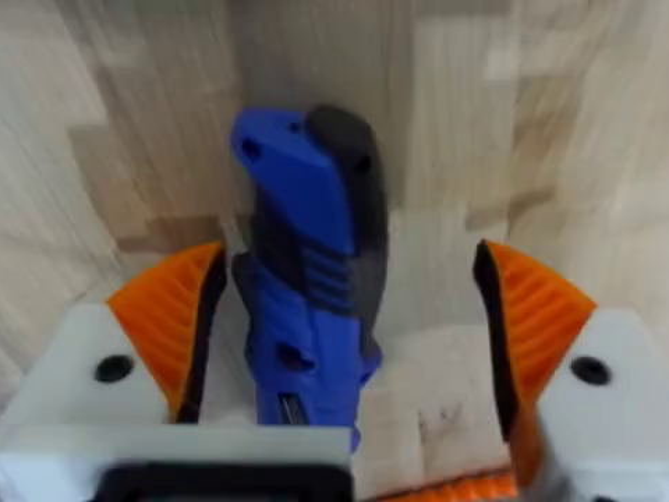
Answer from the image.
1. Tell me if the single blue screwdriver near column 303, row 279 is nearer to the camera than 10 cm.
no
2. Could you figure out which of the surface at column 397, row 322 and the surface at column 549, row 149 is farther away? Reply in plain English.
Of the surface at column 397, row 322 and the surface at column 549, row 149, the one with the larger depth is the surface at column 397, row 322.
3. What depth would a depth sensor at the camera report for the surface at column 216, row 147? Reply in plain English.
From the viewpoint of this photo, the surface at column 216, row 147 is 18.7 cm away.
4. The surface at column 615, row 287 — depth? Reply in plain English.
The range from the camera to the surface at column 615, row 287 is 26.4 cm.
5. How far is the surface at column 354, row 279 from me, looking through this camera? Reply in plain English.
The estimated depth of the surface at column 354, row 279 from the camera is 17.2 cm.
6. How far does the surface at column 397, row 322 sit from the surface at column 216, row 147? Reply in plain English.
As the crow flies, the surface at column 216, row 147 to the surface at column 397, row 322 is 12.7 cm.
